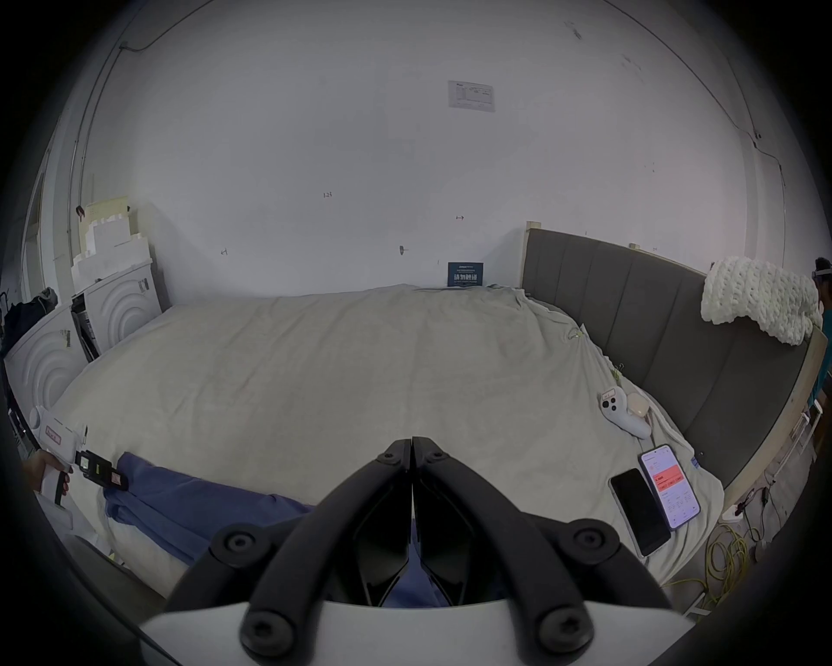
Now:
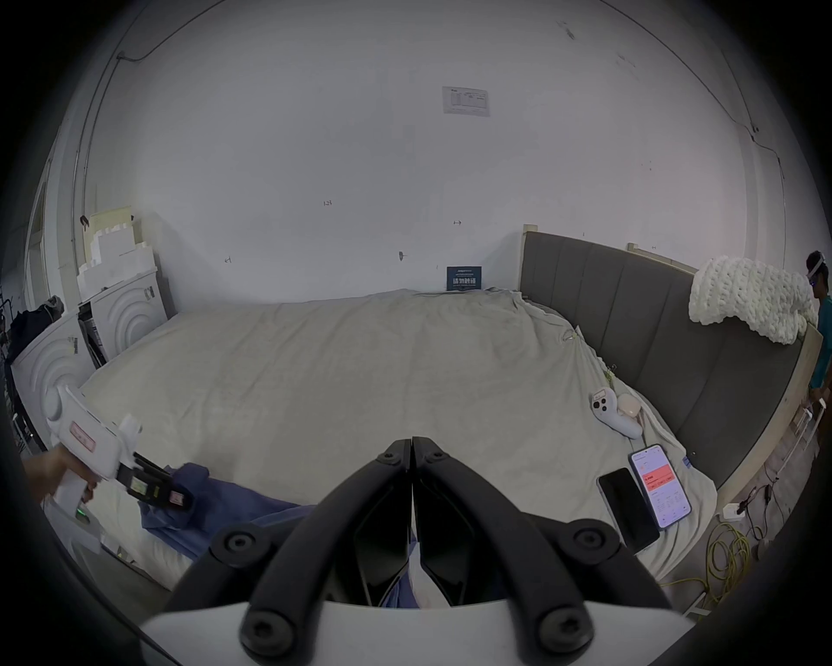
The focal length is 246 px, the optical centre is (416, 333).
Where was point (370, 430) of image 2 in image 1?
[372, 430]
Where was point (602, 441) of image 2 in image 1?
[613, 441]
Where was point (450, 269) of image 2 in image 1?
[451, 265]
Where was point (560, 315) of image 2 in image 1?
[565, 312]
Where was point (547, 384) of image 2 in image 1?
[555, 383]
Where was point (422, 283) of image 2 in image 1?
[422, 278]
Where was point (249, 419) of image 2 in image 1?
[243, 416]
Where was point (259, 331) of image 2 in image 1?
[255, 324]
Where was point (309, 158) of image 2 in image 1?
[310, 149]
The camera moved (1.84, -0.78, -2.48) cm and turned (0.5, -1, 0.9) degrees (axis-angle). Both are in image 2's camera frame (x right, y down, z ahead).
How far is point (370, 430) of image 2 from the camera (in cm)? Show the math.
Match in image 1: (372, 430)
Lens distortion: small
With the camera's turn undone = (372, 430) rotated by (-0.5, 1, -0.9) degrees = (378, 433)
Parallax in x = 378 - 370 = 8 px, too small to triangulate
Depth by eye ≈ 41.9 cm
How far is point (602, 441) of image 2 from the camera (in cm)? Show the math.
Match in image 1: (613, 441)
Lens distortion: too large to triangulate
Depth by eye ≈ 34.0 cm
